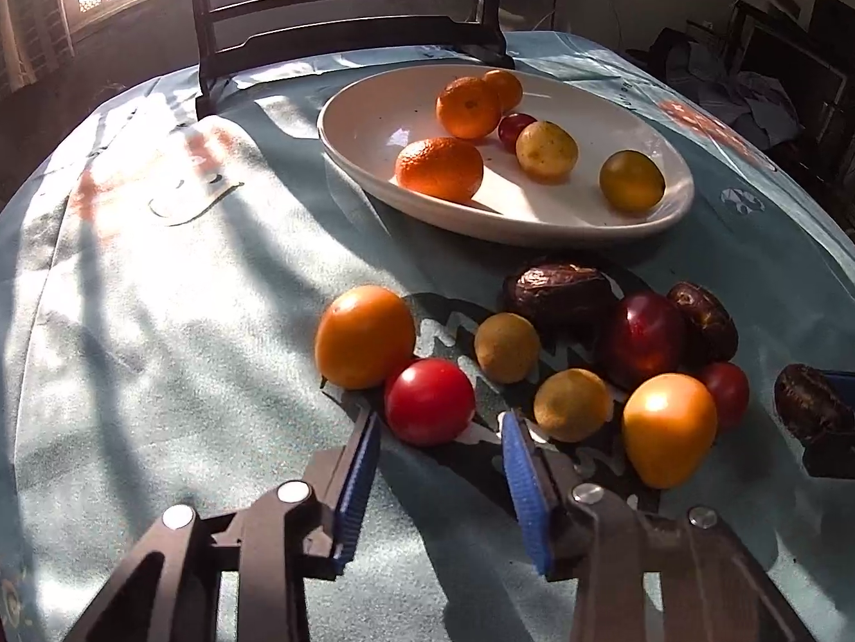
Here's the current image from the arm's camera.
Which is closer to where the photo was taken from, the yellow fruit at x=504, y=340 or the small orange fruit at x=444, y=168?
the yellow fruit

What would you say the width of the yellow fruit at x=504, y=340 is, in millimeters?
25 mm

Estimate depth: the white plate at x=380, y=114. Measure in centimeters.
27.7 cm

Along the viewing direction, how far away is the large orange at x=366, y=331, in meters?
0.135 m

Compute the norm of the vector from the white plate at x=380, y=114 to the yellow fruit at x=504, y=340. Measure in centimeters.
22.5 cm

